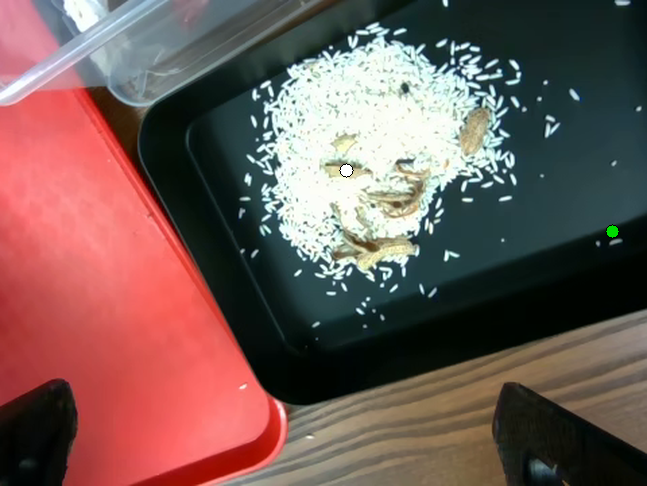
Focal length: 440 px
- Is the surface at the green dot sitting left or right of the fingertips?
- Right
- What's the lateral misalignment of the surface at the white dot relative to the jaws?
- 0.033 meters to the right
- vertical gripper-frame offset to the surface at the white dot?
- 0.007 meters up
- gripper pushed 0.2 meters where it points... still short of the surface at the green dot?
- No
